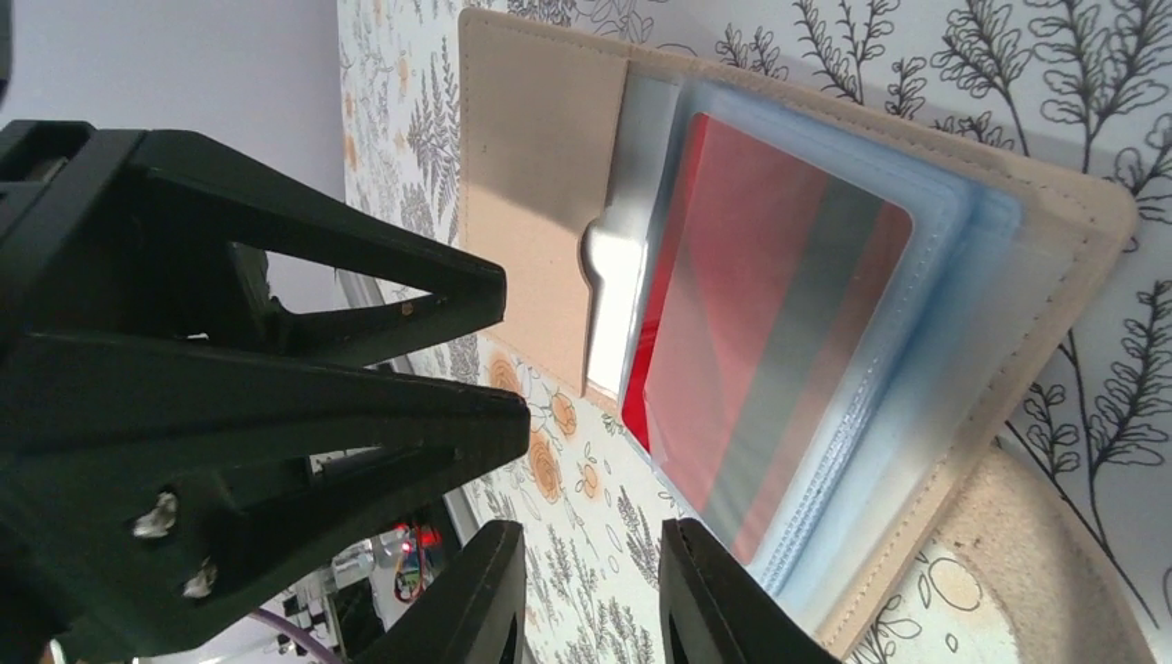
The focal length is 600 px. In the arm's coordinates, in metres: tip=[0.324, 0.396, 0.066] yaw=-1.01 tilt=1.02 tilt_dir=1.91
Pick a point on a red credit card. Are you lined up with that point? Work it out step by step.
Red credit card: at (782, 245)
Going straight down, the gripper lands at: (795, 476)
Gap right in the picture ~ -0.004 m
Gap up in the picture ~ 0.045 m
Picture right, in the arm's axes = (cos(yaw), sin(yaw)) = (cos(-1.01), sin(-1.01)) = (0.532, -0.847)
Picture up, in the arm's axes = (-sin(yaw), cos(yaw)) = (0.847, 0.532)
Move = gap right * picture right + gap up * picture up = -0.004 * (0.532, -0.847) + 0.045 * (0.847, 0.532) = (0.036, 0.027) m
Goal = tip + move = (0.324, 0.396) + (0.036, 0.027) = (0.360, 0.423) m
Length of the move = sqrt(0.036**2 + 0.027**2) = 0.045 m
Lined up (within 0.02 m)? 0.045 >= 0.02, so no
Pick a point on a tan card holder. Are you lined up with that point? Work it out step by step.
Tan card holder: at (543, 75)
Going straight down, the gripper lands at: (795, 476)
Gap right in the picture ~ -0.076 m
Gap up in the picture ~ 0.084 m
Picture right, in the arm's axes = (cos(yaw), sin(yaw)) = (cos(-1.01), sin(-1.01)) = (0.532, -0.847)
Picture up, in the arm's axes = (-sin(yaw), cos(yaw)) = (0.847, 0.532)
Move = gap right * picture right + gap up * picture up = -0.076 * (0.532, -0.847) + 0.084 * (0.847, 0.532) = (0.031, 0.109) m
Goal = tip + move = (0.324, 0.396) + (0.031, 0.109) = (0.355, 0.505) m
Length of the move = sqrt(0.031**2 + 0.109**2) = 0.113 m
Lined up (within 0.02 m)? 0.113 >= 0.02, so no
